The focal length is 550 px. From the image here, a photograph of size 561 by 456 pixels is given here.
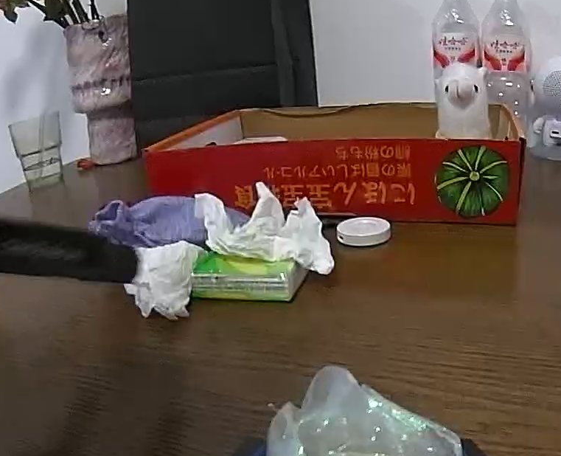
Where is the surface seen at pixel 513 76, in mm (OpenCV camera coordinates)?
(276, -195, 613)

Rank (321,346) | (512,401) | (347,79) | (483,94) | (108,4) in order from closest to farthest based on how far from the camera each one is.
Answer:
1. (512,401)
2. (321,346)
3. (483,94)
4. (347,79)
5. (108,4)

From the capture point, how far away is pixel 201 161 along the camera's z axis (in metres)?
0.464

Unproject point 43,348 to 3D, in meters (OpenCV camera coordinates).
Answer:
(-0.148, 0.068, 0.310)

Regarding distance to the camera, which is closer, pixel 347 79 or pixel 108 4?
pixel 347 79

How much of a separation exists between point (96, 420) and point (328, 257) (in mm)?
166

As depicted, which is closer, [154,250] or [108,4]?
[154,250]

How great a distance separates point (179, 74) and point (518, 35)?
1.468 feet

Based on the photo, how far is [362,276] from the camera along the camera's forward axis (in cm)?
34.6

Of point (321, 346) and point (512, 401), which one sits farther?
point (321, 346)

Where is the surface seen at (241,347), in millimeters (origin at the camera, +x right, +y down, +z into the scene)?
(-21, 62, 282)

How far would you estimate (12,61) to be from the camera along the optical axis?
3.350 ft

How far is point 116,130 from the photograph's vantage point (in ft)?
2.734

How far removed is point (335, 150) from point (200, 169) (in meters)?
0.120

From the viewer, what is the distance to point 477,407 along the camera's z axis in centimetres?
21.1

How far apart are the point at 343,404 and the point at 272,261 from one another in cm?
20.7

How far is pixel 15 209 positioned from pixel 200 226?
41.9 centimetres

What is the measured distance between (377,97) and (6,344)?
0.592 metres

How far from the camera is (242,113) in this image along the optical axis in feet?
2.199

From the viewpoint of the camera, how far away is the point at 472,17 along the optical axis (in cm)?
63.3

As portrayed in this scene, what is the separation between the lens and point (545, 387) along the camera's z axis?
21.6 centimetres

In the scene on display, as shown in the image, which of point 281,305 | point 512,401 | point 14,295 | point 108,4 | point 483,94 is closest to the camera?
point 512,401

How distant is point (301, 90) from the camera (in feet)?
2.454
